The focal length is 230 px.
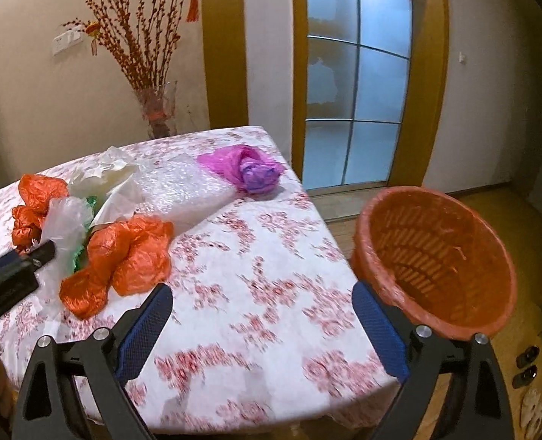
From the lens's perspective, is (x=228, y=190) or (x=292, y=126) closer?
(x=228, y=190)

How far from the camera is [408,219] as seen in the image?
0.38 metres

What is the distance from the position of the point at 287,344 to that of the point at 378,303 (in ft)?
0.33

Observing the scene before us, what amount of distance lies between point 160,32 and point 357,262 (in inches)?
27.17

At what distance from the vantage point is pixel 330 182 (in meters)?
1.66

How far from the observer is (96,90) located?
0.66 metres

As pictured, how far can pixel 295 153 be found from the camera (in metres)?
1.08

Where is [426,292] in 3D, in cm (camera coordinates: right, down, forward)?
(33.8, 15.7, 40.8)

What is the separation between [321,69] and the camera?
1.12 metres

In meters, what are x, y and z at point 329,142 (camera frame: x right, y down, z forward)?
(0.388, -0.505, 1.444)

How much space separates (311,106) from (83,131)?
4.039 feet

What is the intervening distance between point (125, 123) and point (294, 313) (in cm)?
101.2

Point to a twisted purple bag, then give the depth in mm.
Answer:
(248, 169), 300 mm

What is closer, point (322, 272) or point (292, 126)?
point (322, 272)

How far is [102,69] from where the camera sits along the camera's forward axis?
0.61 m

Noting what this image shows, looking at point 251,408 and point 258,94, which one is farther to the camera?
point 258,94

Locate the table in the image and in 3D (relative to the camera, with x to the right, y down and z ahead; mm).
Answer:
[263, 276], at (-7, 53, 214)

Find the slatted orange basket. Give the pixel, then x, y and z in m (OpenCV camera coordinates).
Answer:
(434,261), at (0.336, 0.085, 0.389)

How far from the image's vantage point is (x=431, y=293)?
396 mm

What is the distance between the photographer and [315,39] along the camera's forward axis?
3.270ft
